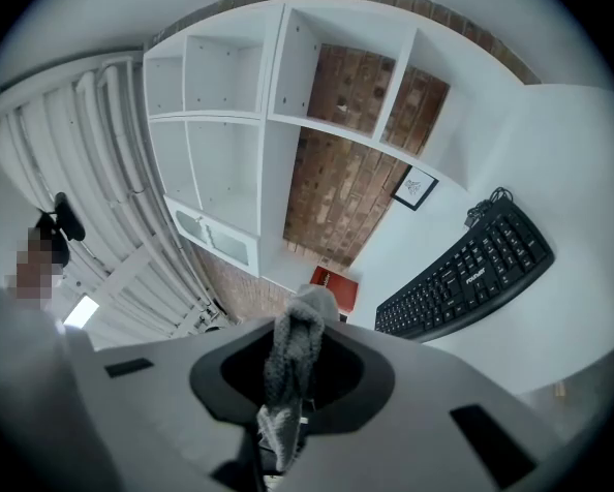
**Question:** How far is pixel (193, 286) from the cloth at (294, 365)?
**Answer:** 271.3cm

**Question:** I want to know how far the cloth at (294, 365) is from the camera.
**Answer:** 7.8cm

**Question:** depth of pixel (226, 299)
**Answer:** 272.2cm

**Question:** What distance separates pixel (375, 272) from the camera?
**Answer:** 68.5cm

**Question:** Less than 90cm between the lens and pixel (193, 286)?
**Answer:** nope

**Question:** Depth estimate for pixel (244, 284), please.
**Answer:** 185.2cm

